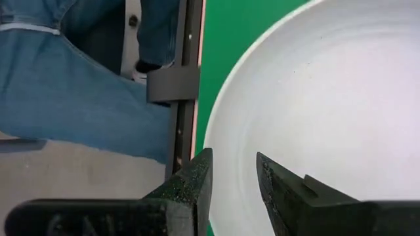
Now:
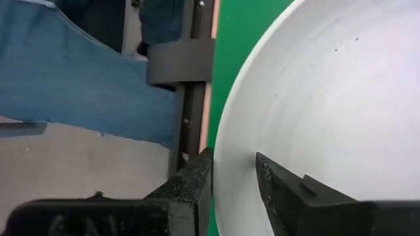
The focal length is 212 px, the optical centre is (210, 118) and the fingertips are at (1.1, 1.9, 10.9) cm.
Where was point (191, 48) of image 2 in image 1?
[182, 73]
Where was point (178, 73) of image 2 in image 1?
[172, 93]
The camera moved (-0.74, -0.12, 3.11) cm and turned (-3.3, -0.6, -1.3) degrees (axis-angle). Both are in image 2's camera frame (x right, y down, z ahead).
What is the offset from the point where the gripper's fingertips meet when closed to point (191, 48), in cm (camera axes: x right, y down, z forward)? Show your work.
In image 1: (182, 73)
Lens distortion: small
Without the rotation = (182, 73) rotated by (3.3, 0.6, 1.3) degrees = (185, 60)
Shift in y = 60 - 48 = 12 px
Pixels from centre = 60 - 118 = -58 px
Depth = (focal length * move down - pixels from centre * move ahead) / shift = (212 * (-0.12) - (-58) * 3.11) / 12 = (-25.44 - (-180.38)) / 12 = 154.94 / 12 = 12.9 cm
Right of the camera = (x - centre x) * depth / focal length = (191 - 210) * 12.9 / 212 = -1.2 cm
Down from the camera = (y - centre y) * depth / focal length = (48 - 118) * 12.9 / 212 = -4.3 cm
Offset = (right, down, depth) - fingertips = (-1.2, -4.3, 12.9) - (1.1, 1.9, 10.9) = (-2.3, -6.2, 2.0) cm
Would closing now pinch that exact spot? no
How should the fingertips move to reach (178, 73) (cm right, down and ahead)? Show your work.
In image 1: (172, 93)
Lens distortion: small
Without the rotation = (172, 93) rotated by (3.3, 0.6, 1.3) degrees = (175, 80)
Shift in y = 80 - 73 = 7 px, too small to triangulate
Depth by eye ≈ 14.0 cm
Right of the camera = (x - centre x) * depth / focal length = (178 - 210) * 14.0 / 212 = -2.1 cm
Down from the camera = (y - centre y) * depth / focal length = (73 - 118) * 14.0 / 212 = -3.0 cm
Offset = (right, down, depth) - fingertips = (-2.1, -3.0, 14.0) - (1.1, 1.9, 10.9) = (-3.2, -4.9, 3.1) cm
Would closing now pinch that exact spot? no
